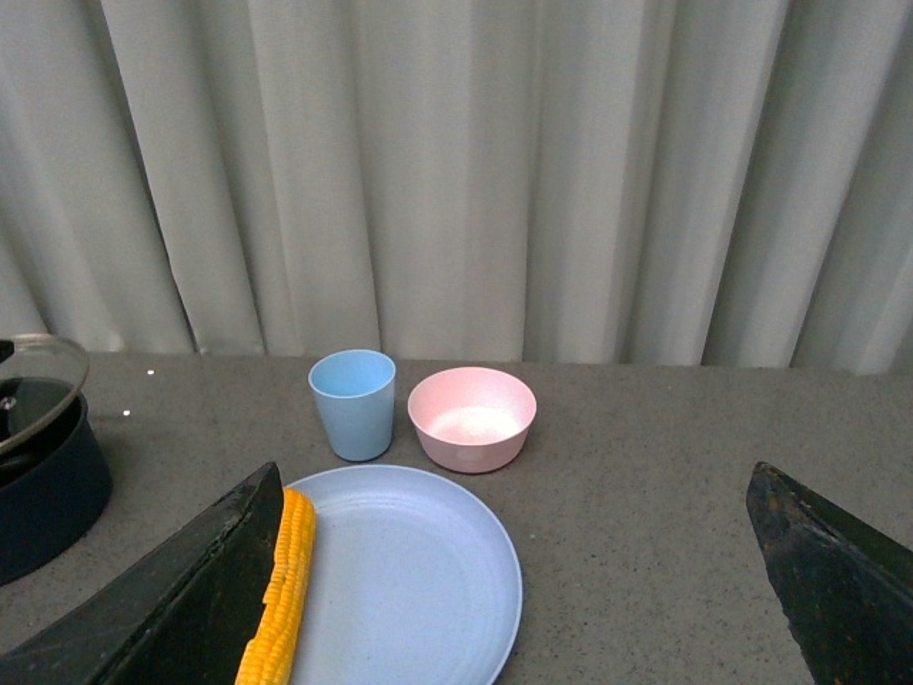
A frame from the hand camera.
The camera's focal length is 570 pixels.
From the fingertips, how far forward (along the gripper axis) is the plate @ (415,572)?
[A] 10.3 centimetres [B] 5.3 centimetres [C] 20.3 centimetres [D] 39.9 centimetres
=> [C]
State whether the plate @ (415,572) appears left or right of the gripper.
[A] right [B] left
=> [B]
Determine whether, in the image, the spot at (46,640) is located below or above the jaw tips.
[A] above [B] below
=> [B]
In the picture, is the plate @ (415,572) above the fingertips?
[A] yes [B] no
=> [B]
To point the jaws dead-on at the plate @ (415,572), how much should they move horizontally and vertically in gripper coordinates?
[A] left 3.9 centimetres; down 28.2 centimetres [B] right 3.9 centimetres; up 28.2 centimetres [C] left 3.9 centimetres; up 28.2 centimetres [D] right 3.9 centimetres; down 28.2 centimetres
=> [A]
